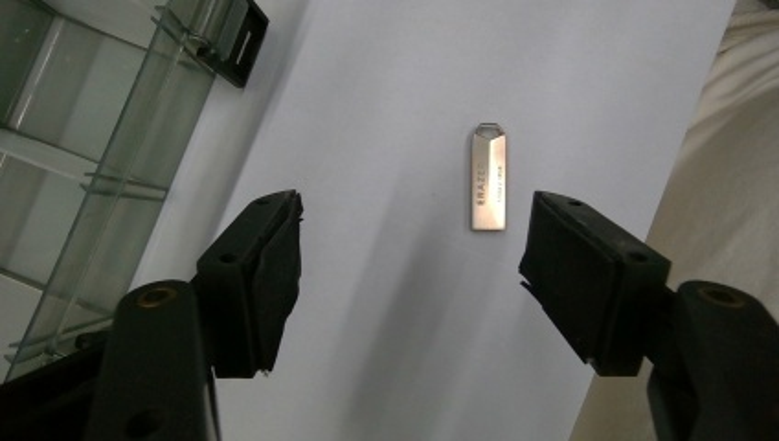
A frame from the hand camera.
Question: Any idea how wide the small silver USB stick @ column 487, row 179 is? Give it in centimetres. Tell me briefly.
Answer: The small silver USB stick @ column 487, row 179 has a width of 1.2 centimetres.

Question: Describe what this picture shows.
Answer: A small metallic USB stick lies on a plain white surface between the two black jaws of a gripper, with clear panels on the left and beige fabric on the right.

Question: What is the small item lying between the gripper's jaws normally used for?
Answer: It is normally used for storing digital files and moving them between computers.

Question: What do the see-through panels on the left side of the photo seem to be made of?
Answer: Glass or clear plastic

